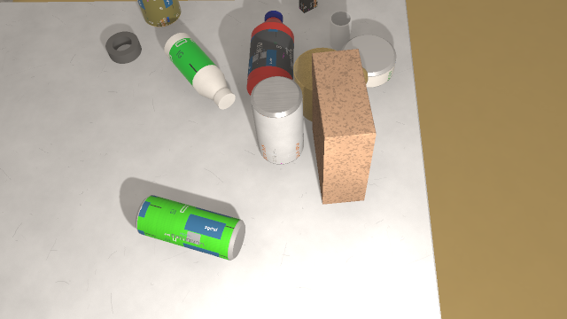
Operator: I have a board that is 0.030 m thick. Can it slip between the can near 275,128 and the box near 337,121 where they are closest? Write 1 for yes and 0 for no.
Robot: 0
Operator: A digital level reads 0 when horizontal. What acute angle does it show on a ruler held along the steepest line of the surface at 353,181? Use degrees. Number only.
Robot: 90
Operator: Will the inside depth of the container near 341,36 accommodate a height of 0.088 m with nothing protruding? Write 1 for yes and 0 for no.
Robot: 0
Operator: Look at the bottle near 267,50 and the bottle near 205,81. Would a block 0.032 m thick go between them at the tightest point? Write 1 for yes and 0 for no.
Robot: 0
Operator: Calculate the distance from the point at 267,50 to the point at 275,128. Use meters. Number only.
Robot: 0.159
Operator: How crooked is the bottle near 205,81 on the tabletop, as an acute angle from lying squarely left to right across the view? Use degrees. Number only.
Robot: 53
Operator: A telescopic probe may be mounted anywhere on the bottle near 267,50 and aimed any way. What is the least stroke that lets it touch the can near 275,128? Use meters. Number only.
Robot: 0.046
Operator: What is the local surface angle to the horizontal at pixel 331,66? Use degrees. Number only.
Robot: 0
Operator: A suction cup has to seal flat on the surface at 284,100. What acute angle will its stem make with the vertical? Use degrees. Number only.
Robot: 0
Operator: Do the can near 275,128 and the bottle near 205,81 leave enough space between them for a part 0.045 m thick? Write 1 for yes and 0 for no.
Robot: 1
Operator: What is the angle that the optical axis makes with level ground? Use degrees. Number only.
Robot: 59
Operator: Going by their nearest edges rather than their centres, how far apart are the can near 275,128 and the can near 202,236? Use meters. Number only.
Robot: 0.106
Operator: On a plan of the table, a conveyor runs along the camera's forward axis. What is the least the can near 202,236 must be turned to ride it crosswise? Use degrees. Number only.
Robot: 18
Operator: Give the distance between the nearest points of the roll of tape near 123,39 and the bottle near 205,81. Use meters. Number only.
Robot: 0.054
